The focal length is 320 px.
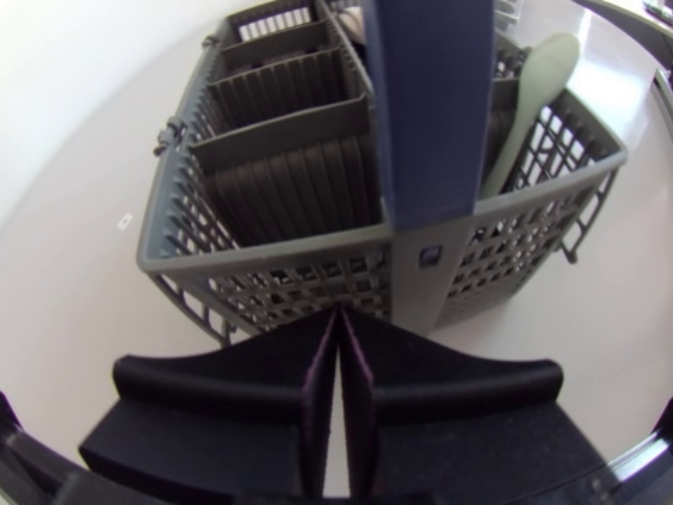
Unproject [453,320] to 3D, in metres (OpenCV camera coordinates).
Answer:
(0.064, 0.038, 0.164)

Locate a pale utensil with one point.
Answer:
(533, 84)

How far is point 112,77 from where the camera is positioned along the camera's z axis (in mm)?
442

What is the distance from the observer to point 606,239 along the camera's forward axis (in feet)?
0.554

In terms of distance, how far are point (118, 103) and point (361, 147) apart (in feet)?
1.754

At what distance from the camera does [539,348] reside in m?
0.149

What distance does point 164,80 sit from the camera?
42.1cm

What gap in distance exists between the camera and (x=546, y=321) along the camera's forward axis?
0.155m

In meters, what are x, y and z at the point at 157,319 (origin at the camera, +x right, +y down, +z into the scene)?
(-0.127, 0.050, 0.199)

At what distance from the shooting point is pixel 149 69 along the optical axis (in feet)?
1.580

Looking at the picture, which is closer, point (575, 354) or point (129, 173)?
point (575, 354)

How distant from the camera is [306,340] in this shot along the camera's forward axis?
74 mm

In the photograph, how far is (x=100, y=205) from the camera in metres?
0.280

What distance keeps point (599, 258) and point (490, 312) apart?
3.80 inches

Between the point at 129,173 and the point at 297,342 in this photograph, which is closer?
the point at 297,342

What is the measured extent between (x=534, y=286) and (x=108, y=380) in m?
0.299

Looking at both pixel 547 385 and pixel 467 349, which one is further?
pixel 467 349

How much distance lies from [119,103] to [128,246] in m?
0.378
